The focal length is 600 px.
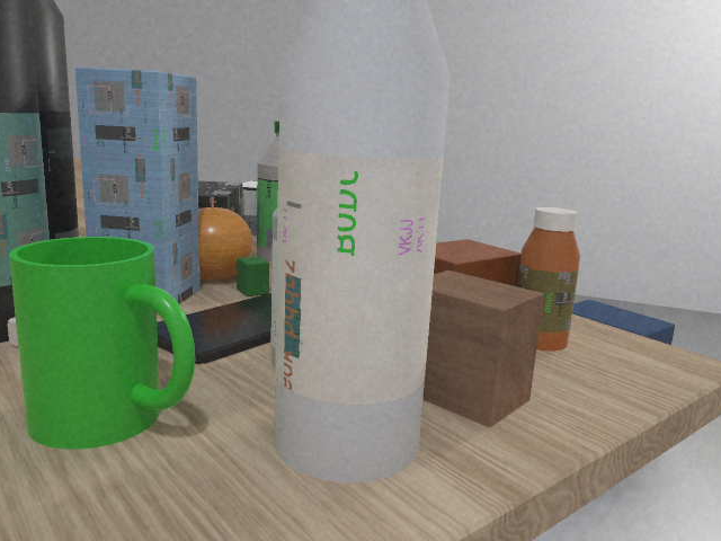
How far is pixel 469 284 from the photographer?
0.37 meters

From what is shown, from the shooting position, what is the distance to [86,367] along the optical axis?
28.9 centimetres

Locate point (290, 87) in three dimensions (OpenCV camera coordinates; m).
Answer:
(-0.029, -0.077, 0.252)

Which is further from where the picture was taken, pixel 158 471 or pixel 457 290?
pixel 457 290

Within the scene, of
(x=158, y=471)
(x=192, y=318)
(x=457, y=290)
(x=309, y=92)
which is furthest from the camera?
(x=192, y=318)

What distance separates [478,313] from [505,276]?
152 millimetres

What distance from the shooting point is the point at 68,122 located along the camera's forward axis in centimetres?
52.4

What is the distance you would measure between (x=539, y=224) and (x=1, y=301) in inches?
15.12

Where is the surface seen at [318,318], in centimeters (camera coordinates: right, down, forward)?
(-1.8, 2.1, 26.5)

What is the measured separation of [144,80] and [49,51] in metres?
0.11

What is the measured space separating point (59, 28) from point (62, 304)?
0.33 m

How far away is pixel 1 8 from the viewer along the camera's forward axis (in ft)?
1.25

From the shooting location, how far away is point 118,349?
0.29 meters

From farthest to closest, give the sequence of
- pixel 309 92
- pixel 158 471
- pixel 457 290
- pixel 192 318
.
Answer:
pixel 192 318 → pixel 457 290 → pixel 158 471 → pixel 309 92

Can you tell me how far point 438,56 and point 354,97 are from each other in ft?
0.14

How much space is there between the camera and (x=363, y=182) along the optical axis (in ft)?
0.81

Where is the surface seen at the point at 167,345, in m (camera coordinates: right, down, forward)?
(-0.133, 0.052, 0.416)

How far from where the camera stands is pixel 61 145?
20.27 inches

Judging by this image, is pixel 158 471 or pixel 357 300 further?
pixel 158 471

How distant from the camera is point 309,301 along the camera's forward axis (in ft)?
0.87

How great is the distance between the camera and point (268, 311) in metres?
0.49

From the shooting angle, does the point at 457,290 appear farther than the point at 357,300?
Yes

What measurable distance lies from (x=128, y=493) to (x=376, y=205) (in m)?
0.17
